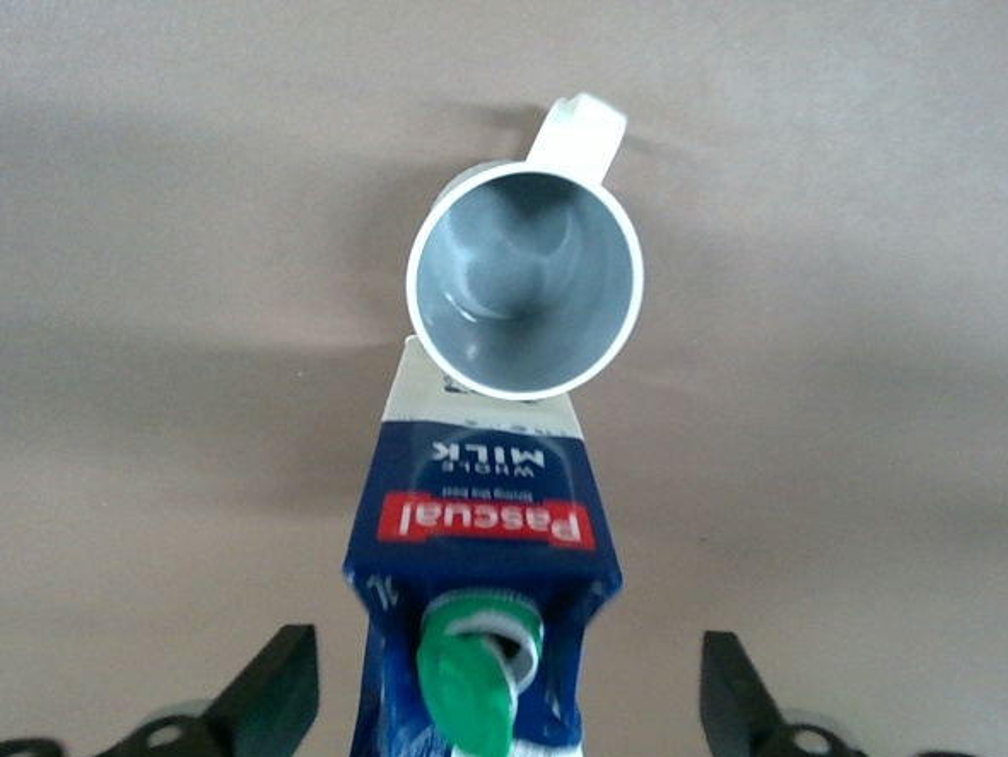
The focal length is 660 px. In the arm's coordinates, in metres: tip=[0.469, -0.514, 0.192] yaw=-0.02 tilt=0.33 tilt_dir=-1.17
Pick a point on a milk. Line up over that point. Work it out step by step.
Milk: at (477, 600)
Spot straight below the gripper: (510, 667)
Error right in the image ≈ -0.007 m
Error up in the image ≈ 0.023 m
Image right, in the arm's axes = (cos(yaw), sin(yaw)) = (cos(-0.02), sin(-0.02)) = (1.000, -0.020)
Image up, in the arm's axes = (-sin(yaw), cos(yaw)) = (0.020, 1.000)
Move = error right * image right + error up * image up = -0.007 * (1.000, -0.020) + 0.023 * (0.020, 1.000) = (-0.007, 0.023) m
Goal = tip + move = (0.469, -0.514) + (-0.007, 0.023) = (0.462, -0.491) m
Distance to move = sqrt((-0.007)^2 + 0.023^2) = 0.024 m
Lined up before the move (within 0.02 m)? 0.024 >= 0.02, so no
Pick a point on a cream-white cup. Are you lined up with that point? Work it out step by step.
Cream-white cup: at (525, 277)
Spot straight below the gripper: (510, 667)
Error right in the image ≈ 0.026 m
Error up in the image ≈ 0.062 m
Image right, in the arm's axes = (cos(yaw), sin(yaw)) = (cos(-0.02), sin(-0.02)) = (1.000, -0.020)
Image up, in the arm's axes = (-sin(yaw), cos(yaw)) = (0.020, 1.000)
Move = error right * image right + error up * image up = 0.026 * (1.000, -0.020) + 0.062 * (0.020, 1.000) = (0.027, 0.061) m
Goal = tip + move = (0.469, -0.514) + (0.027, 0.061) = (0.496, -0.453) m
Distance to move = sqrt(0.027^2 + 0.061^2) = 0.067 m
Lined up (within 0.02 m)? 0.067 >= 0.02, so no
